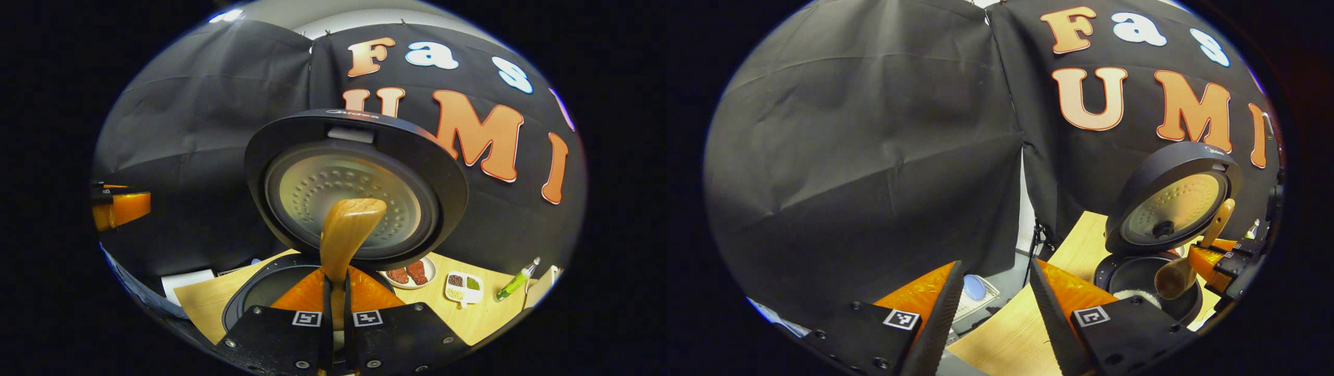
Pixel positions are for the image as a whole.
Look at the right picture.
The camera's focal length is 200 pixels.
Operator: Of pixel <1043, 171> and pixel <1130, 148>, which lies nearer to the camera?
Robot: pixel <1130, 148>
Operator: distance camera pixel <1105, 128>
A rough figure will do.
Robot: 68 cm
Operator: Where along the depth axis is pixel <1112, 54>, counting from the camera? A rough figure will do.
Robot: 50 cm
